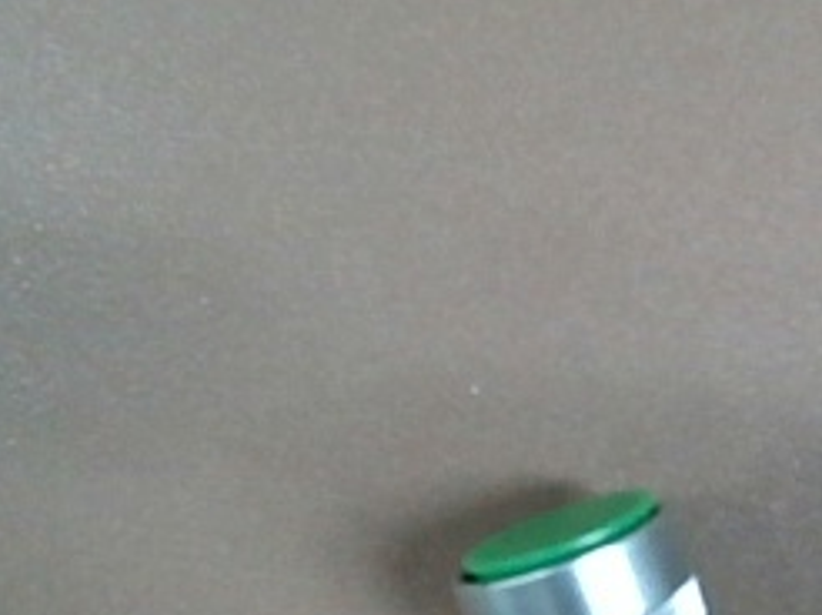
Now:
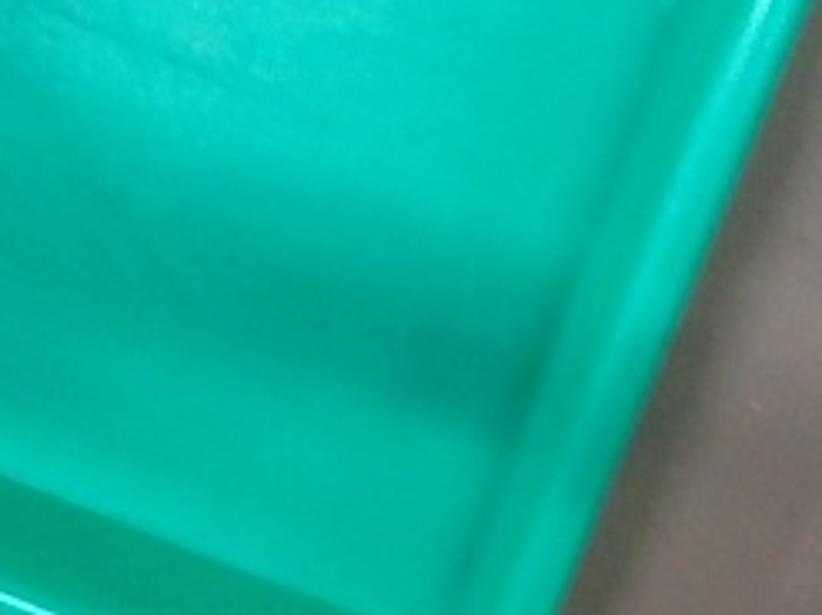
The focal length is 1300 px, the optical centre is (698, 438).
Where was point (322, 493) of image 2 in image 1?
out of view
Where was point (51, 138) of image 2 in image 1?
out of view
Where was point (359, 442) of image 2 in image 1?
out of view
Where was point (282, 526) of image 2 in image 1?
out of view
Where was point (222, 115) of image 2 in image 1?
out of view
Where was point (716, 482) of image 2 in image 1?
out of view
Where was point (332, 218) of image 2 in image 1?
out of view
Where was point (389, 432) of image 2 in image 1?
out of view
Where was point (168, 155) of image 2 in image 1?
out of view
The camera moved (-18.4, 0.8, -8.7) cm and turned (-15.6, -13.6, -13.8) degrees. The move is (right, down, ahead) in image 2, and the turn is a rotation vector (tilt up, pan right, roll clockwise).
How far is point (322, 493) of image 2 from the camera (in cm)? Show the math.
In image 1: out of view, so can't triangulate
Depth ≈ 29.5 cm
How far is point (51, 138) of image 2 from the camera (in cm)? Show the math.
In image 1: out of view, so can't triangulate
Depth ≈ 27.1 cm
